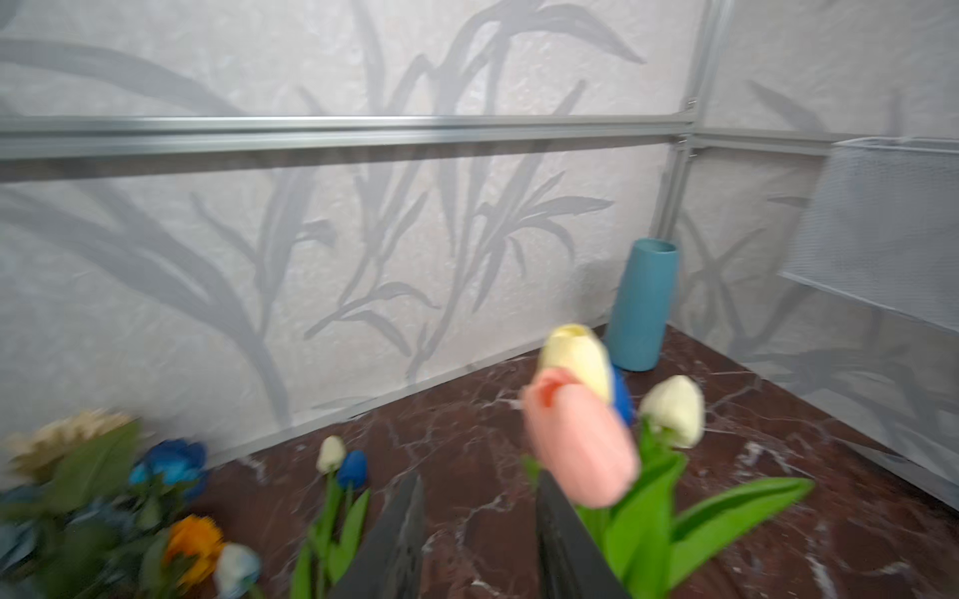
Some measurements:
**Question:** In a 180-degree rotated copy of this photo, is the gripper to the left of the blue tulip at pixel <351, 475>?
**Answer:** yes

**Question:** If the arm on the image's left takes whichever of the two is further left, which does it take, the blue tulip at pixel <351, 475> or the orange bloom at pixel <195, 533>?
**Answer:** the orange bloom

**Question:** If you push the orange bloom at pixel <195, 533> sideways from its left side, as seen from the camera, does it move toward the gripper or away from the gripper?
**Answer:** toward the gripper

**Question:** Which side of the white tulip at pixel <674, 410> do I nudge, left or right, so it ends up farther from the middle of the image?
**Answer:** left

